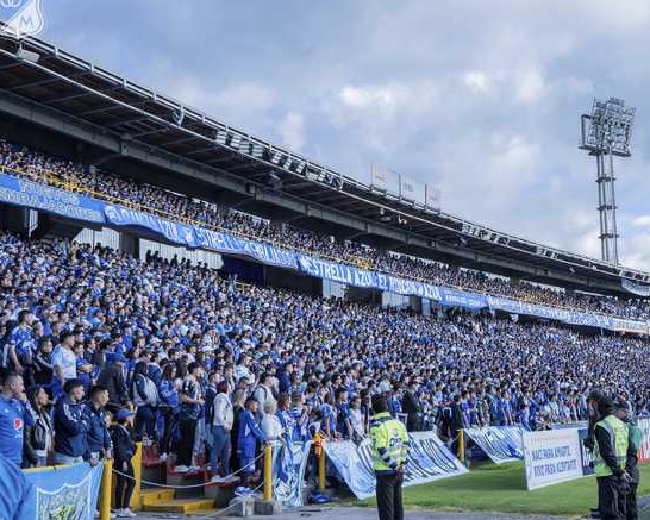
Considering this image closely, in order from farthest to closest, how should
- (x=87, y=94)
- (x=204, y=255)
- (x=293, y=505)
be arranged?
(x=204, y=255) > (x=87, y=94) > (x=293, y=505)

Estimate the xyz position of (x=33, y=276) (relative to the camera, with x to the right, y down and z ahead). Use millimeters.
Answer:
(-6747, 386, 18785)

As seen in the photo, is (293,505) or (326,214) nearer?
(293,505)

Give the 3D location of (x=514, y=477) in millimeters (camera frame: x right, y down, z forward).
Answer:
(3490, 4004, 14797)

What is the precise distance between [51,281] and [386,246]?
33.0m

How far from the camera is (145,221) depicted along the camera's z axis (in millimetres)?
29467

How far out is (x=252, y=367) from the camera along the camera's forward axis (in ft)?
60.0

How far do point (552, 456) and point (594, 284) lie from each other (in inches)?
2174

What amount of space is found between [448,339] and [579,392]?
25.5 feet

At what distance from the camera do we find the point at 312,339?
26700 mm

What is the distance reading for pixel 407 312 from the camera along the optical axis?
4408 cm

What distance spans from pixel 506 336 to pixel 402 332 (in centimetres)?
1139

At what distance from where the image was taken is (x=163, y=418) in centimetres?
1311

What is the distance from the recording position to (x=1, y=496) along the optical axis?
179 inches

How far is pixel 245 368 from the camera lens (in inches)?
663

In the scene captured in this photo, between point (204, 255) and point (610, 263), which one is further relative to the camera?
point (610, 263)

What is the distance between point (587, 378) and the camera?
135 feet

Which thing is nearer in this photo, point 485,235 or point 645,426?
point 645,426

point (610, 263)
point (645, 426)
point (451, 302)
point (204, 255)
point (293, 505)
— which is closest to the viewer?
point (293, 505)

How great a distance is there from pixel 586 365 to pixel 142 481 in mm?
38469

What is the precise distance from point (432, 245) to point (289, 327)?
1043 inches

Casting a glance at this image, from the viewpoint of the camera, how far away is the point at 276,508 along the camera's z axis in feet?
37.6

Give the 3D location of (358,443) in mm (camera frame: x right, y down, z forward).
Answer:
(594, 3206, 14110)
